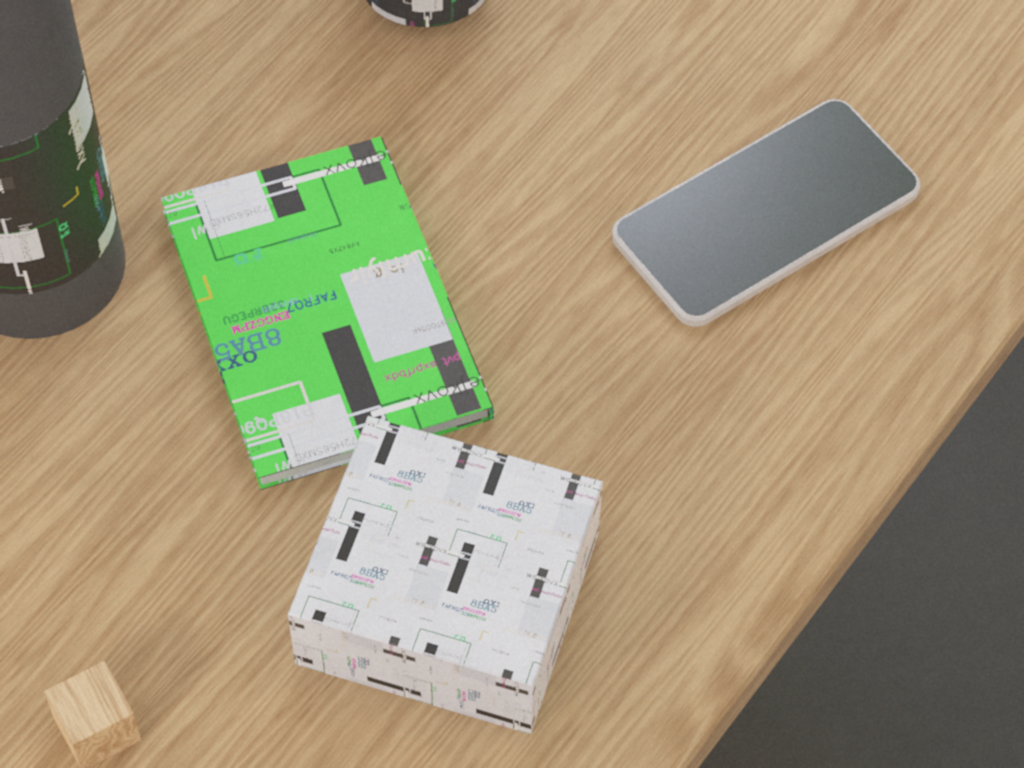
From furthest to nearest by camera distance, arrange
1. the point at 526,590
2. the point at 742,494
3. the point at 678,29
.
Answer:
the point at 678,29 → the point at 742,494 → the point at 526,590

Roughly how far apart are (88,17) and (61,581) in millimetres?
337

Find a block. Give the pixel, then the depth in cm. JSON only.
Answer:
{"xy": [93, 715], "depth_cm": 108.1}

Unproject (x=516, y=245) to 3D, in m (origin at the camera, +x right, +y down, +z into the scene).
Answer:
(0.002, -0.070, 1.249)

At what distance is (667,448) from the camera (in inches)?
46.79

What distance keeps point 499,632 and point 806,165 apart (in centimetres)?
33.0

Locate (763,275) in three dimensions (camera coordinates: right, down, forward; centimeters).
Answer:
(12.5, -5.4, 123.1)

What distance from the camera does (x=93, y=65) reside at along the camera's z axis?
51.43 inches

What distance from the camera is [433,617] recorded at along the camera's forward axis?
108.2 centimetres

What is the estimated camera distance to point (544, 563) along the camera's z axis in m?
1.096

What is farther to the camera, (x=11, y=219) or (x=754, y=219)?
(x=754, y=219)

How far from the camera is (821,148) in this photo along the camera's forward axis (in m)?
1.273

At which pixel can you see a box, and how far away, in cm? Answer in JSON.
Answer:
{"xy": [446, 574], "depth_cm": 109.3}

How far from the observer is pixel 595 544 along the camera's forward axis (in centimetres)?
116.1

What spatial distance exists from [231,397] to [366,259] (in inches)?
4.01

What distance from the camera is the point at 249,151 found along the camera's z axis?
4.193 ft

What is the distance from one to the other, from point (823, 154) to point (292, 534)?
0.342 metres

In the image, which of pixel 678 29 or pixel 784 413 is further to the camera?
pixel 678 29

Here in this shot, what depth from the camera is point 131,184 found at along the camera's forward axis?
4.155ft
